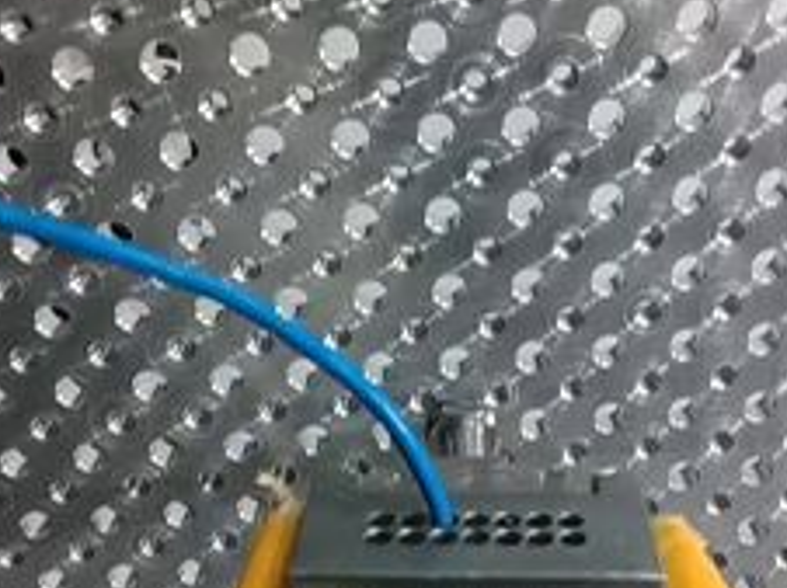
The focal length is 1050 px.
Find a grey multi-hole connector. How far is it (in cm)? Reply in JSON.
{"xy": [517, 582], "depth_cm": 11.4}
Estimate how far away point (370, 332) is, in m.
0.269
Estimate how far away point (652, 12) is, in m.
0.235
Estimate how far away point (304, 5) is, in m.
0.233
